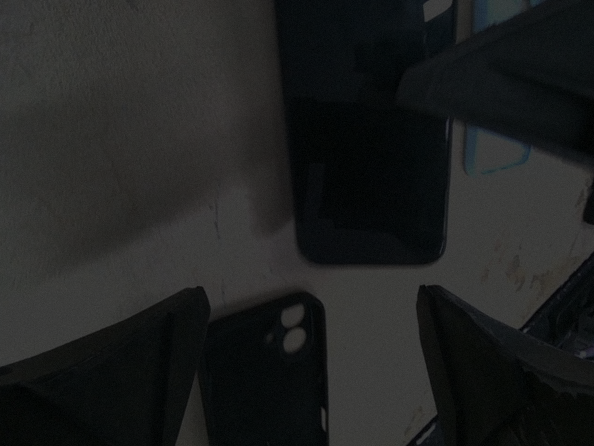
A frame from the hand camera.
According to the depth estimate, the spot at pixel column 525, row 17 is 5.2 inches from the camera.
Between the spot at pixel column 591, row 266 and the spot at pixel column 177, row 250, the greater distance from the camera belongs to the spot at pixel column 591, row 266.
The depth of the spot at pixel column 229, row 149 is 7.5 inches.
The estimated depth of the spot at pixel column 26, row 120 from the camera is 5.9 inches.
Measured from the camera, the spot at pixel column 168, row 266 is 7.5 inches away.
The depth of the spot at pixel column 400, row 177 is 6.5 inches.
